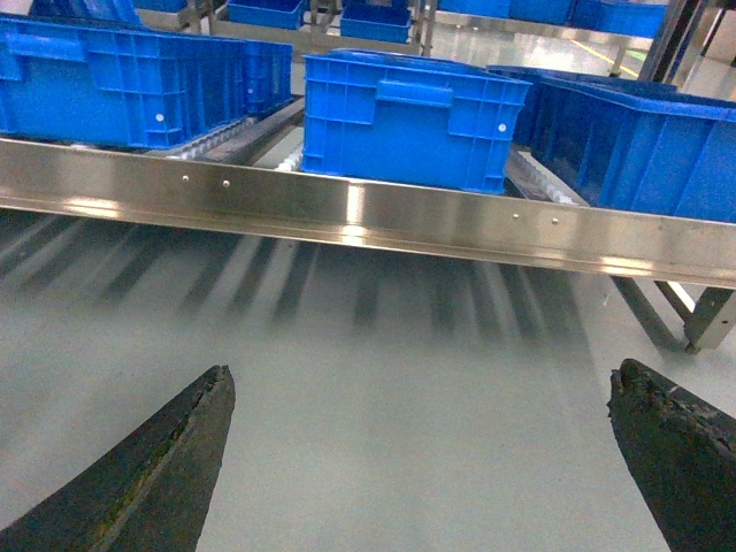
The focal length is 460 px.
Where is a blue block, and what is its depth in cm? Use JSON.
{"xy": [374, 104], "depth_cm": 64.0}
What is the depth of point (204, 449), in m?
0.084
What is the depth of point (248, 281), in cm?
103.6
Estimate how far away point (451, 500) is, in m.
0.667
